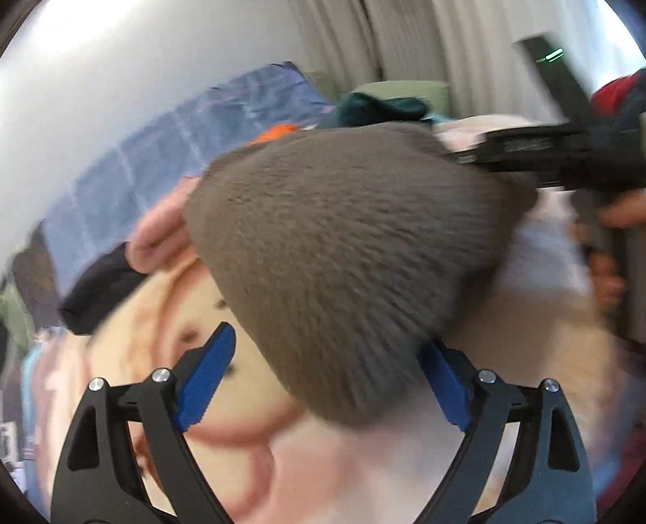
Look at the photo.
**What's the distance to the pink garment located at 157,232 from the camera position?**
The pink garment located at 157,232 lies at roughly 0.380 m from the camera.

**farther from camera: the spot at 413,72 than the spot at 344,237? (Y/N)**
Y

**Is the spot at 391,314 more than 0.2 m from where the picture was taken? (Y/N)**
N

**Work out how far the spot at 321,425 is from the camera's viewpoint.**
Seen from the camera, the spot at 321,425 lies at a depth of 0.145 m.

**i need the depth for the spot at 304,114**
Seen from the camera, the spot at 304,114 lies at a depth of 1.079 m.

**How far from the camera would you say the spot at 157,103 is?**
The camera is separated from the spot at 157,103 by 0.851 m.

